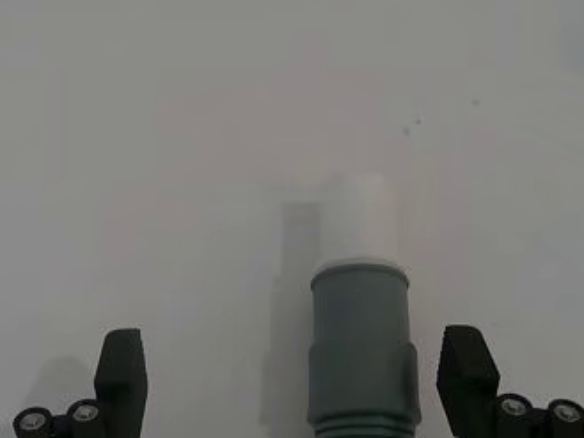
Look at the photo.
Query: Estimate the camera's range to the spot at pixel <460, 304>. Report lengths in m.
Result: about 0.231 metres
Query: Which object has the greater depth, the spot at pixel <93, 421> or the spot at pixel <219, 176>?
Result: the spot at pixel <219, 176>
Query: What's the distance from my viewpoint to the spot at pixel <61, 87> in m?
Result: about 0.248 metres
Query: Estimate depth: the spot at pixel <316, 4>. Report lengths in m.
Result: about 0.286 metres
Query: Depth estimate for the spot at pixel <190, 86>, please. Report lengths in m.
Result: about 0.257 metres
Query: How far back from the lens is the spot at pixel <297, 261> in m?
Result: about 0.230 metres
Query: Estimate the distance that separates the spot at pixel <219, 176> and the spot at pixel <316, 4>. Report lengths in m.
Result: about 0.091 metres
